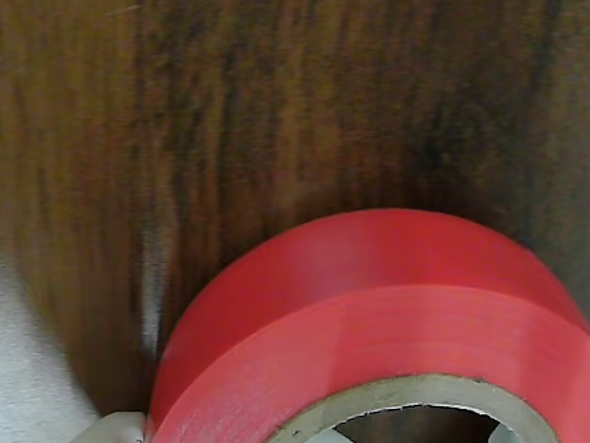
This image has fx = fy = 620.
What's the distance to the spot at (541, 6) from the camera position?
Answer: 4.3 in.
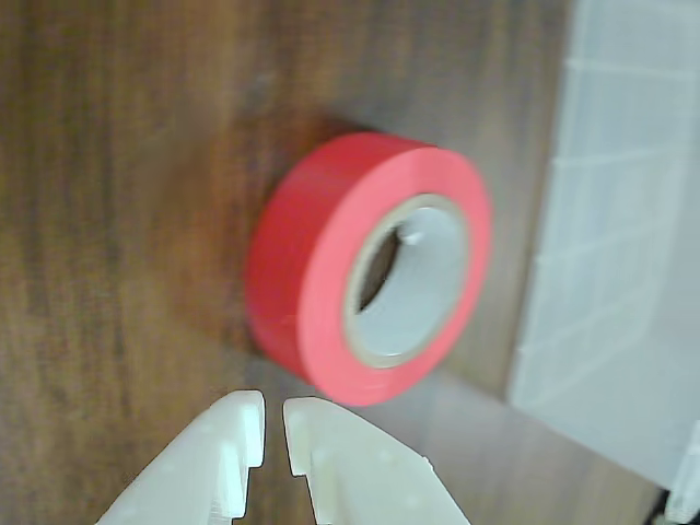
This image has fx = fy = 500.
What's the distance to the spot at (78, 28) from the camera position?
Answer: 4.2 in.
